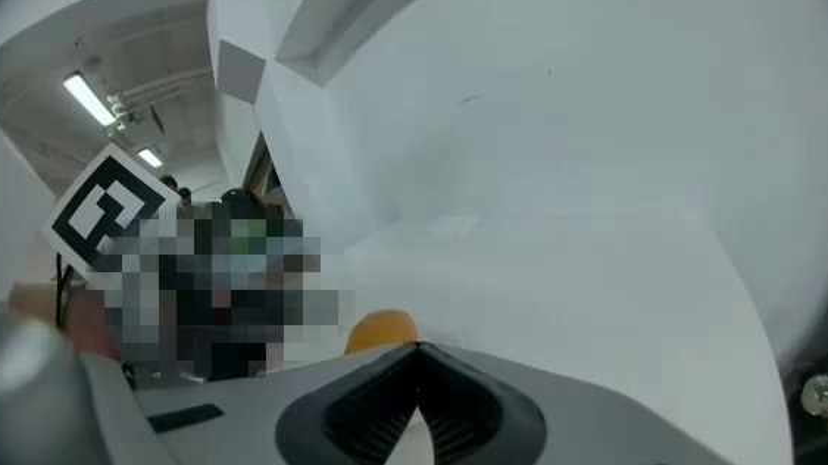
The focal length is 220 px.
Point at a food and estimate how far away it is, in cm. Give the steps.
Pixel: (381, 327)
Edge pixels: (348, 335), (414, 323)
Apparent span = sqrt((414 - 348)^2 + (335 - 323)^2) = 67 px
Physical span ≈ 6.6 cm
Distance = focal length * physical span / apparent span = 220 * 6.6 / 67 = 21.7 cm
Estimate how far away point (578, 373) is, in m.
0.158
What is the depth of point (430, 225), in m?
0.615
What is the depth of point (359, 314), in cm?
34.0
